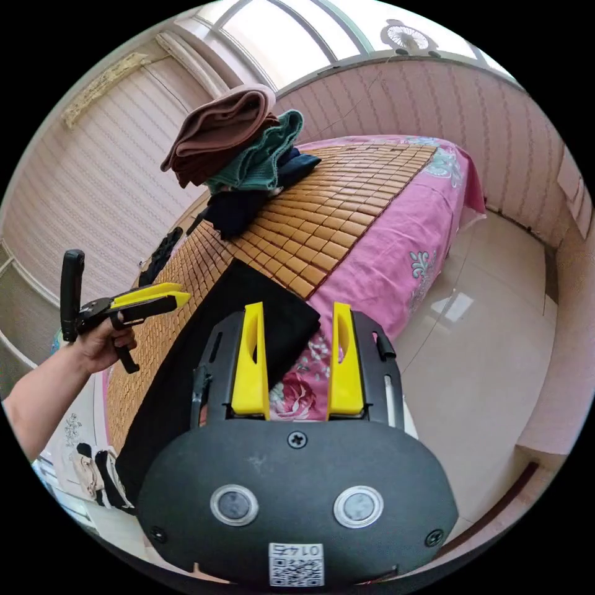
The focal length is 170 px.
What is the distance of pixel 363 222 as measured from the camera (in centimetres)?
23.4

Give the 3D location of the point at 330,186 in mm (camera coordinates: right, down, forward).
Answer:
(69, -255, 329)

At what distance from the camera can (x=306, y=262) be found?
0.254 meters

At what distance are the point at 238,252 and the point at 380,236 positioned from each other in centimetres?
29.5

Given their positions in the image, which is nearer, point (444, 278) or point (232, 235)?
point (232, 235)

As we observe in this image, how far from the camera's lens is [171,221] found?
1.307m

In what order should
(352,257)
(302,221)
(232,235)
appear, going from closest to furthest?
(352,257) < (302,221) < (232,235)

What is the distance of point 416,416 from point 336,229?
639mm

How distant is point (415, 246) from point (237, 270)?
1.016 ft

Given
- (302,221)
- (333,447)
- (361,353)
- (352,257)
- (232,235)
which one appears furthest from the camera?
(232,235)

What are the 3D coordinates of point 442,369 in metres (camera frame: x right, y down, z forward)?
(0.508, 0.235, 0.457)

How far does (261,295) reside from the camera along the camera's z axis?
25.6cm

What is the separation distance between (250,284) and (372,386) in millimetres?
258

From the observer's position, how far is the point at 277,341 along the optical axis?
20.5 cm

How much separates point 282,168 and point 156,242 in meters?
1.688

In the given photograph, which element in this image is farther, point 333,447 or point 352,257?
point 352,257

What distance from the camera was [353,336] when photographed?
8.6cm

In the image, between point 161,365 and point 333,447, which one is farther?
point 161,365

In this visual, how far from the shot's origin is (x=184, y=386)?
26.1 centimetres

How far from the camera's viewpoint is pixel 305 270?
247 millimetres

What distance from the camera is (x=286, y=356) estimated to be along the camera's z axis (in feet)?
0.645

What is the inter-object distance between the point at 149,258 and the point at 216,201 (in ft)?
5.261

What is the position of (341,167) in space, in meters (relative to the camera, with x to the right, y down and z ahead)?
(0.110, -0.349, 0.360)
